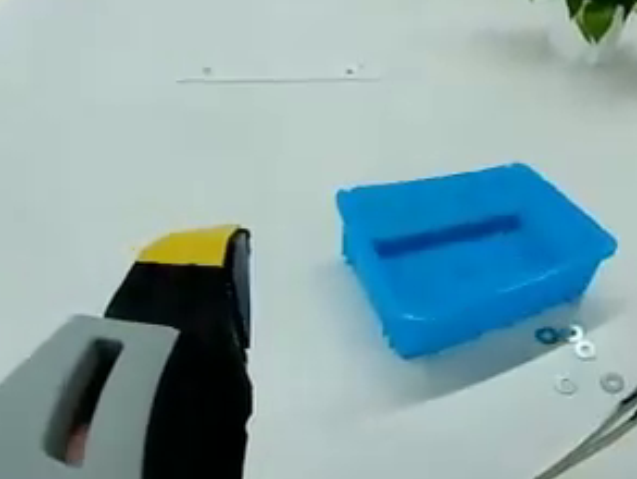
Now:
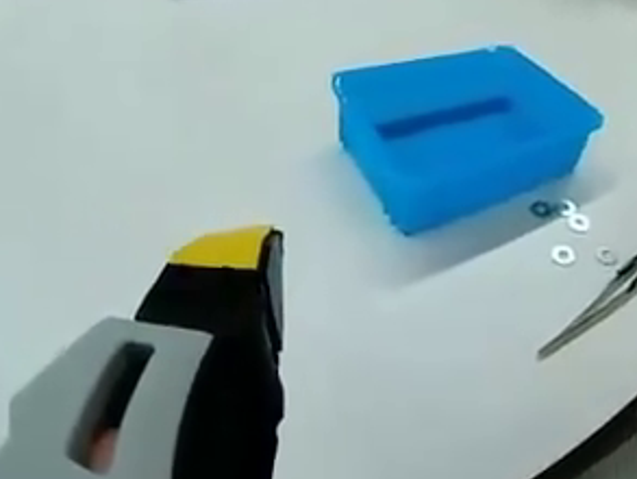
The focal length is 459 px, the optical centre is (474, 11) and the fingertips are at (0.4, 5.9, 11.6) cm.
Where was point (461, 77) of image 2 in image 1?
[471, 195]
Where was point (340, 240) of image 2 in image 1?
[336, 358]
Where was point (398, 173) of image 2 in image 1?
[400, 295]
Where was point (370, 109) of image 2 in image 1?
[374, 229]
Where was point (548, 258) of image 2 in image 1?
[551, 385]
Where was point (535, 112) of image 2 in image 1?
[545, 233]
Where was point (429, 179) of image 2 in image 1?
[431, 302]
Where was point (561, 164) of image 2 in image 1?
[570, 289]
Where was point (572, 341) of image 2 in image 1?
[570, 468]
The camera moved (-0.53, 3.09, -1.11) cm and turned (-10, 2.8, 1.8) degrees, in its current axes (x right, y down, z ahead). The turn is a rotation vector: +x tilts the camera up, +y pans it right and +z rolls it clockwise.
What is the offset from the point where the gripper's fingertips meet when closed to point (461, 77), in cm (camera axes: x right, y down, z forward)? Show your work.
In image 1: (471, 195)
Lens distortion: too large to triangulate
Depth by eye: about 37.8 cm
Right of the camera = (x - centre x) * depth / focal length = (461 - 474) * 37.8 / 459 = -1.1 cm
Down from the camera = (y - centre y) * depth / focal length = (77 - 11) * 37.8 / 459 = 5.4 cm
Offset = (right, down, depth) - fingertips = (-1.1, 5.4, 37.8) - (0.4, 5.9, 11.6) = (-1.5, -0.5, 26.2) cm
Between the fingers? no
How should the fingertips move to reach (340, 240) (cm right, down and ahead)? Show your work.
In image 1: (336, 358)
Lens distortion: too large to triangulate
Depth by eye: about 24.4 cm
Right of the camera: about -8.1 cm
Down from the camera: about 13.8 cm
Offset = (right, down, depth) - fingertips = (-8.1, 13.8, 24.4) - (0.4, 5.9, 11.6) = (-8.5, 7.9, 12.8) cm
Between the fingers? no
